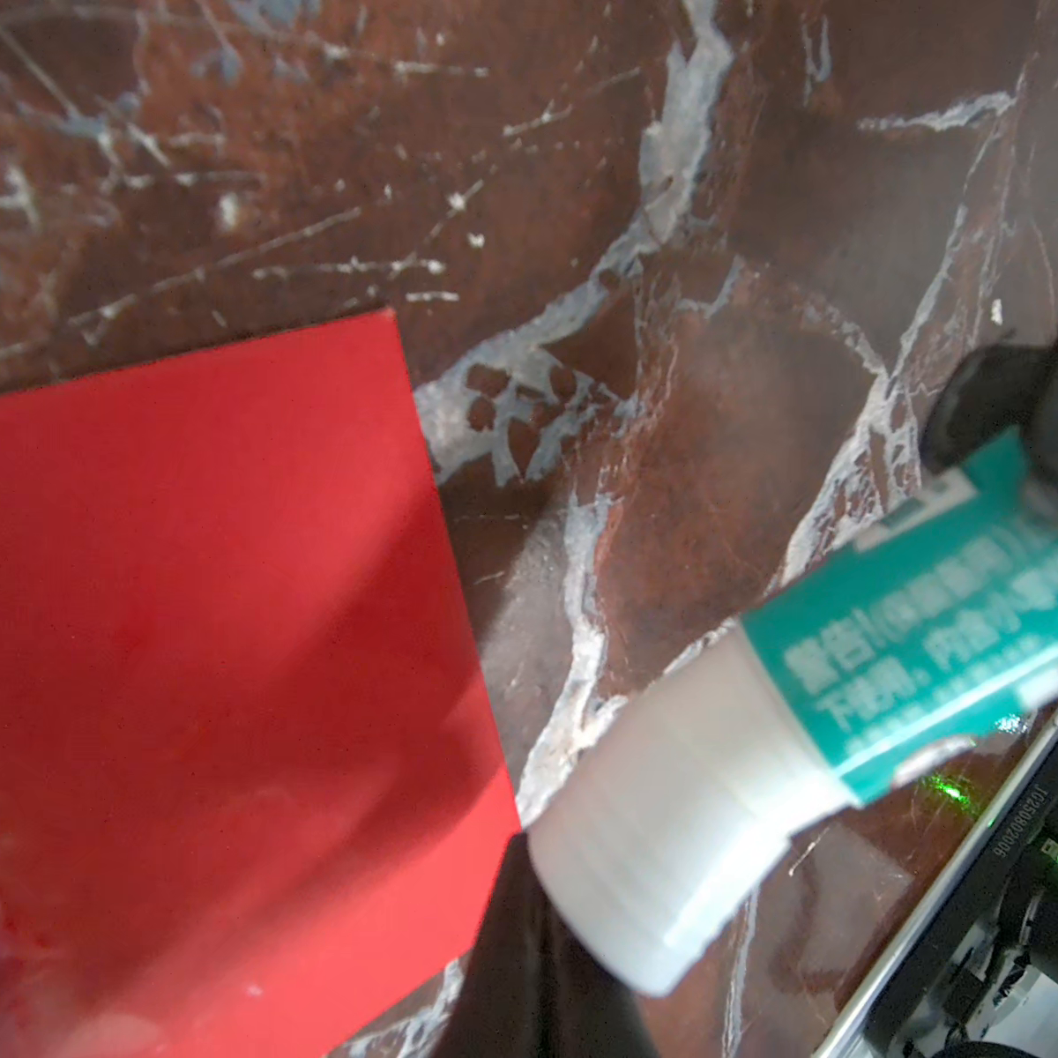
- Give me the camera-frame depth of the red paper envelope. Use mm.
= 77
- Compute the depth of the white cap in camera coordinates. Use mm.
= 67
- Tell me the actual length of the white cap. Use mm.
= 34
